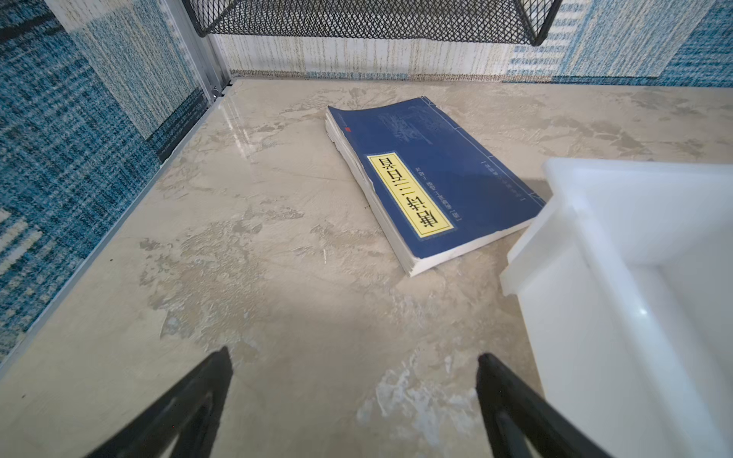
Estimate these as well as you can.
1. Point <296, 415> further away than point <558, 24>? Reply YES or NO.
NO
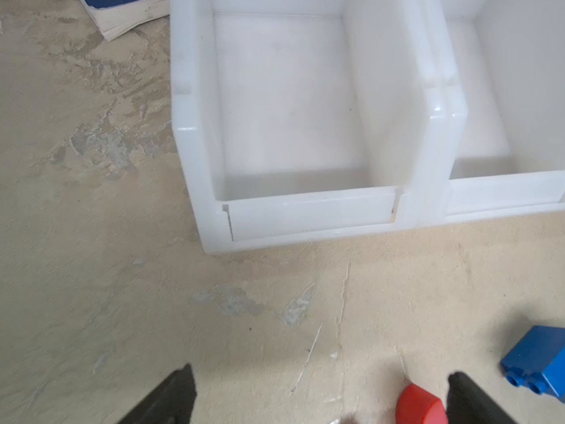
2. Point <24, 65> further away than point <438, 296>? Reply YES or NO.
YES
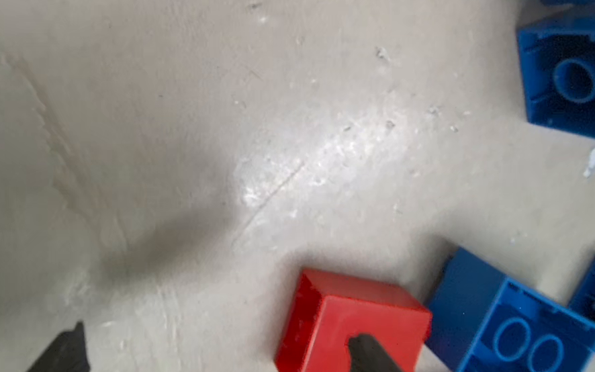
3. Point <436, 142> further away than point <271, 37>? Reply YES or NO.
YES
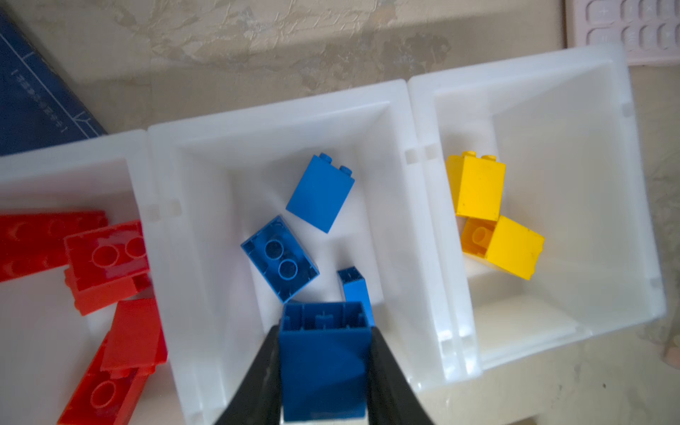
4. Point <220, 301> further away than point <576, 408>? Reply YES or NO.
NO
